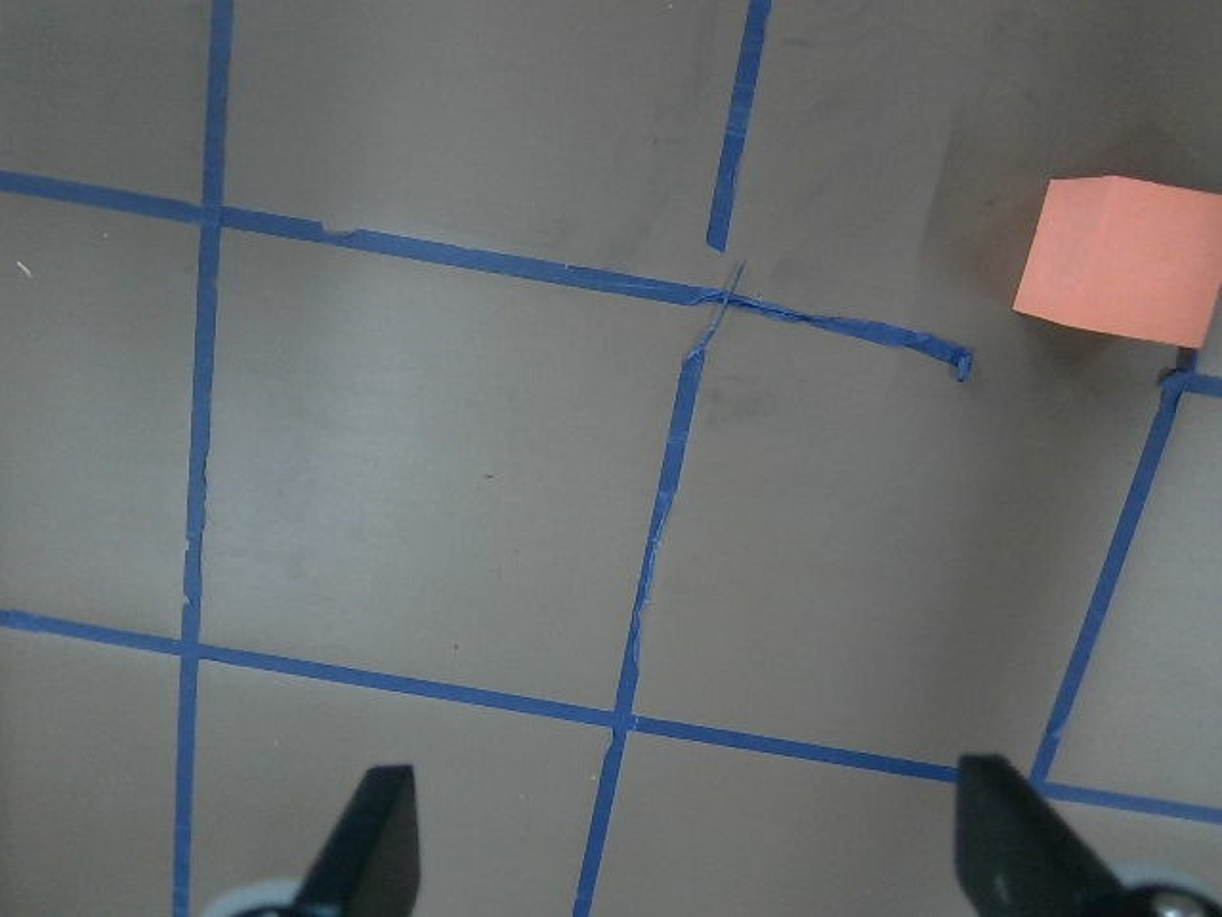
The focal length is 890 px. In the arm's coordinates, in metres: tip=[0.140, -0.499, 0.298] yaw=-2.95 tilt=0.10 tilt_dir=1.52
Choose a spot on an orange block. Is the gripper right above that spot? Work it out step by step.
Orange block: at (1127, 249)
Going straight down, the gripper lands at: (656, 455)
Offset right in the image ≈ 0.194 m
Offset up in the image ≈ 0.096 m
Image right, in the arm's axes = (cos(yaw), sin(yaw)) = (cos(-2.95), sin(-2.95)) = (-0.982, -0.190)
Image up, in the arm's axes = (-sin(yaw), cos(yaw)) = (0.190, -0.982)
Move = offset right × image right + offset up × image up = 0.194 × (-0.982, -0.190) + 0.096 × (0.190, -0.982) = (-0.172, -0.131) m
New position = tip + move = (0.140, -0.499) + (-0.172, -0.131) = (-0.032, -0.630) m
Length of the move = √((-0.172)² + (-0.131)²) = 0.216 m
Lined up (within 0.02 m)? 0.216 ≥ 0.02, so no
